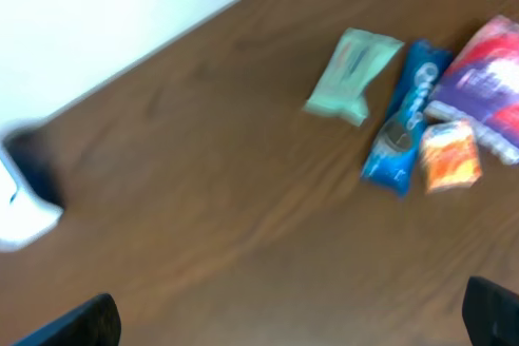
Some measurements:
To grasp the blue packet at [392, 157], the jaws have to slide right.
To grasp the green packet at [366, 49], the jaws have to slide right.
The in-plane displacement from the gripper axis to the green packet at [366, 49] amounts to 0.11 meters to the right and 0.05 meters up.
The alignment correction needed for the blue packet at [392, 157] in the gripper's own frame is 0.13 meters to the right and 0.07 meters down.
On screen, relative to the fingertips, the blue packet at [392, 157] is higher.
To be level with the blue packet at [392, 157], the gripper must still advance 0.32 meters.
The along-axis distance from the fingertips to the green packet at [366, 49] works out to 0.41 meters.
